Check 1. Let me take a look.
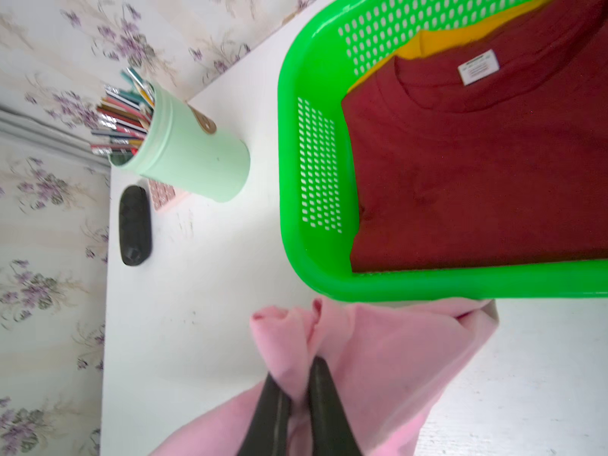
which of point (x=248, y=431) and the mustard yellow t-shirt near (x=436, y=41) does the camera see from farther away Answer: the mustard yellow t-shirt near (x=436, y=41)
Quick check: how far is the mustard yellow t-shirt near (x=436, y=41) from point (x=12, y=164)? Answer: 31.0 inches
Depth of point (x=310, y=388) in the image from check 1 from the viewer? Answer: 3.3 inches
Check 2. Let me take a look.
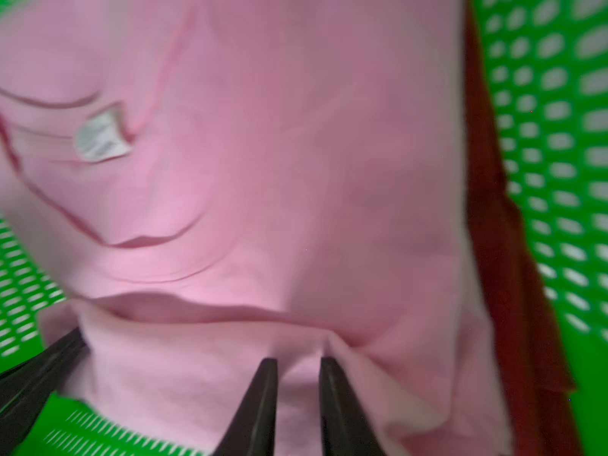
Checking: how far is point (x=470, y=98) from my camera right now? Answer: 3.2 inches
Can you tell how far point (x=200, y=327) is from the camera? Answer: 4.8 inches
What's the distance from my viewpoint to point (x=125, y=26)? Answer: 3.7 inches
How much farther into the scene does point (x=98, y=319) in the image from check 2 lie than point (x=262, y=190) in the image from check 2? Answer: 1.8 inches
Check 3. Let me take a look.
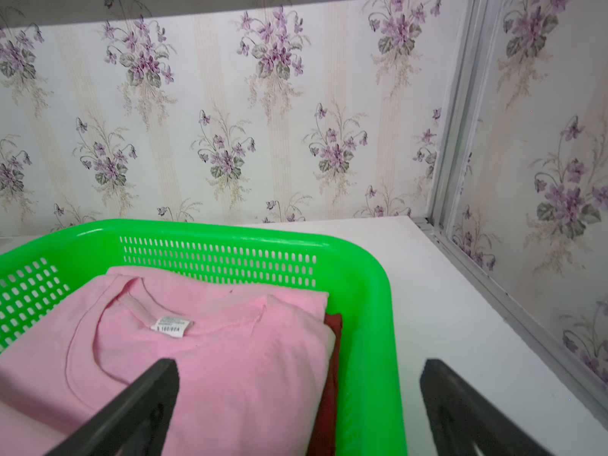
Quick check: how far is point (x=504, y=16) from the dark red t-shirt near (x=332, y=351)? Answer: 20.3 inches
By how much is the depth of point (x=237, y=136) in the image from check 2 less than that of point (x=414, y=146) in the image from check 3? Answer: 16.5 inches
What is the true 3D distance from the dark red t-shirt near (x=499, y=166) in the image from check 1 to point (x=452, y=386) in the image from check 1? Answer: 7.2 inches
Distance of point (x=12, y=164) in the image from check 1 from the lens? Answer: 20.0 inches
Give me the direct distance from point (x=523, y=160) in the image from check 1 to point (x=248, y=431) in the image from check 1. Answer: 9.6 inches
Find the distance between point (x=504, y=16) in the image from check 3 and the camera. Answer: 15.6 inches
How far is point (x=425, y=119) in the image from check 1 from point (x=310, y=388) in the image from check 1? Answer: 9.8 inches
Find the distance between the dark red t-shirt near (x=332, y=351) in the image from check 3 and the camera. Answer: 8.1 inches
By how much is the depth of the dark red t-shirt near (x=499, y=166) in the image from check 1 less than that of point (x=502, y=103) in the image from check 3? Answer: 7.9 inches
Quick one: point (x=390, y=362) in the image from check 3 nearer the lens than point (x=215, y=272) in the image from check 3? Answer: yes
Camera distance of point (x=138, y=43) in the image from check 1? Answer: 17.2 inches
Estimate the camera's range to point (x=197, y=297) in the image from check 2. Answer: 4.8 inches
